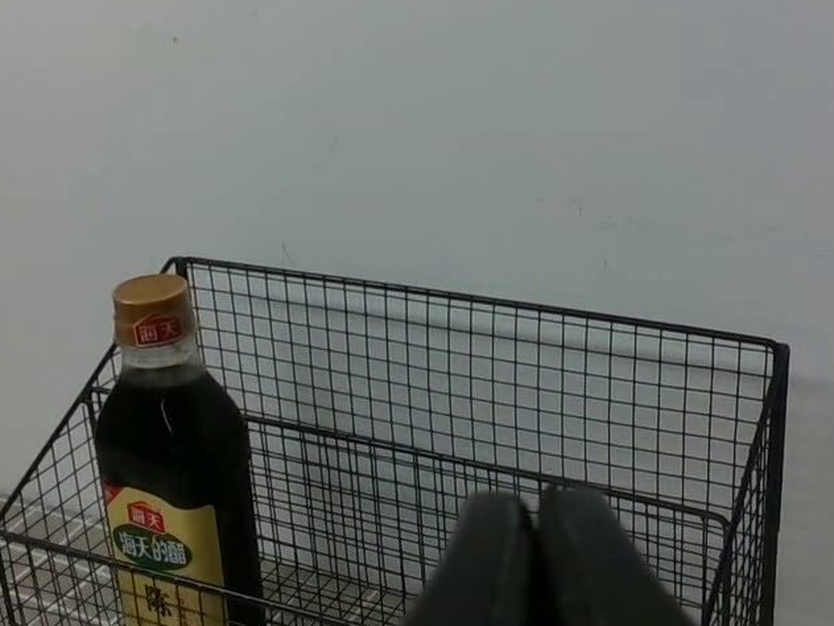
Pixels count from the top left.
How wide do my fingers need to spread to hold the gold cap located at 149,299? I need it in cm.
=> 3.4 centimetres
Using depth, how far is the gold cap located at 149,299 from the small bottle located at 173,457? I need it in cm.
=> 7.6 centimetres
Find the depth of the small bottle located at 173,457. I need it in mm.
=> 562 millimetres
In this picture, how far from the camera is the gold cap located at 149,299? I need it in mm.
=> 552 millimetres
